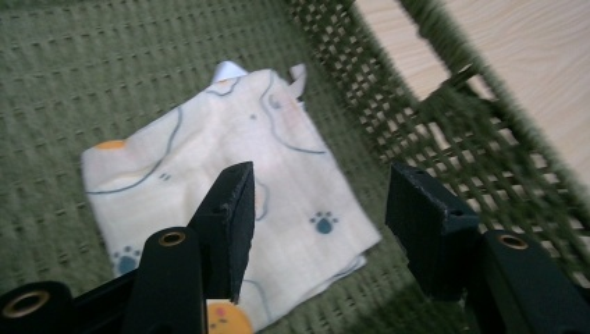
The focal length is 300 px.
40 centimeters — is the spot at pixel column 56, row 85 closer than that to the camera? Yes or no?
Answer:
yes
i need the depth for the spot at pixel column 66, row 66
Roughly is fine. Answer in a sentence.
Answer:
It's roughly 21 centimeters from the lens.
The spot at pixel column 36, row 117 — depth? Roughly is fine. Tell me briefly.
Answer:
19 centimeters.
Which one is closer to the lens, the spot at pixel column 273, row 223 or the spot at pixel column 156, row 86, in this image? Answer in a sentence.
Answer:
It looks like the spot at pixel column 273, row 223 is nearer.
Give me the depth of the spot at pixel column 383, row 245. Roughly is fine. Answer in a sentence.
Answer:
Its depth is about 22 centimeters.
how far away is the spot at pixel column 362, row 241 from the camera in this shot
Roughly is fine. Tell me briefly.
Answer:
About 20 centimeters.
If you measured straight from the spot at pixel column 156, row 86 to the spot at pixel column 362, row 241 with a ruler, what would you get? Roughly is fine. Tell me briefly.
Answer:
18 centimeters or so.
